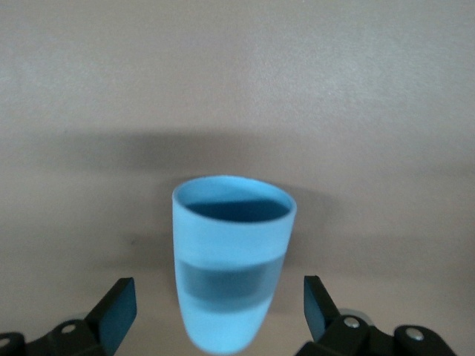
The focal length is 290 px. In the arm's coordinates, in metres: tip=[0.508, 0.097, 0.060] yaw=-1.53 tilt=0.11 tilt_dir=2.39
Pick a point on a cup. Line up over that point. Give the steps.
Cup: pixel (232, 252)
Where the gripper would land: (220, 283)
Offset right in the picture ≈ 0.008 m
Offset up in the picture ≈ 0.021 m
Picture right, in the arm's axes = (cos(yaw), sin(yaw)) = (cos(-1.53), sin(-1.53)) = (0.041, -0.999)
Picture up, in the arm's axes = (-sin(yaw), cos(yaw)) = (0.999, 0.041)
Move = offset right × picture right + offset up × picture up = 0.008 × (0.041, -0.999) + 0.021 × (0.999, 0.041) = (0.021, -0.007) m
Goal = tip + move = (0.508, 0.097) + (0.021, -0.007) = (0.529, 0.090) m
Length of the move = √(0.021² + (-0.007)²) = 0.022 m
Lined up before the move (within 0.02 m)? 0.022 ≥ 0.02, so no
